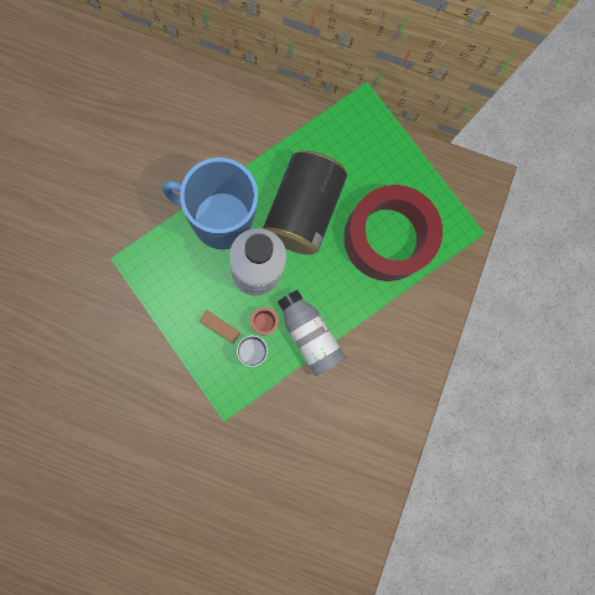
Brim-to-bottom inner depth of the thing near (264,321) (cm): 3
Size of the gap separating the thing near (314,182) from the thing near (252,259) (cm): 1
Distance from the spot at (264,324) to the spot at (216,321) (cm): 6
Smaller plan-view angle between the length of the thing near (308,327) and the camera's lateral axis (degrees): 59
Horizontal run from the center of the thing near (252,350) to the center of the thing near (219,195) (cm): 17
